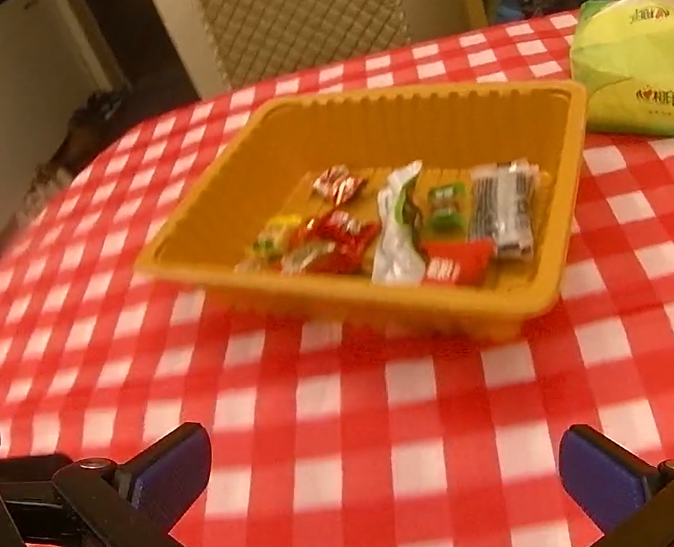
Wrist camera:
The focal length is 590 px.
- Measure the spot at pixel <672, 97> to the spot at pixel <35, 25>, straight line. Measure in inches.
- Approximately 120.2 inches.
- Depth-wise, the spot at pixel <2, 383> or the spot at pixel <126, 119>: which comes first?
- The spot at pixel <2, 383>, I think.
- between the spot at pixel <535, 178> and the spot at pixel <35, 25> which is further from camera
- The spot at pixel <35, 25>.
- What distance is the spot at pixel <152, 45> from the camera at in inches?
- 120.6 inches from the camera.
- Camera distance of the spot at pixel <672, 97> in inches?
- The spot at pixel <672, 97> sits about 14.4 inches away.
